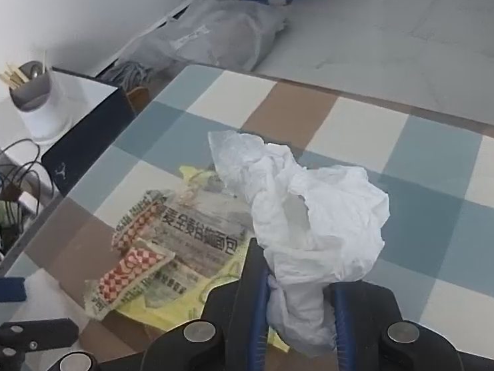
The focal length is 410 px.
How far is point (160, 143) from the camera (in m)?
0.344
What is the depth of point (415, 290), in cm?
23.0
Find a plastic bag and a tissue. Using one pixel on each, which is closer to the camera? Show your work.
Plastic bag: at (219, 32), depth ≈ 104.1 cm
Tissue: at (316, 222), depth ≈ 10.5 cm
Compare the depths: 10.5 < 104.1
Closer: tissue
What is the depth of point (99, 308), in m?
0.223
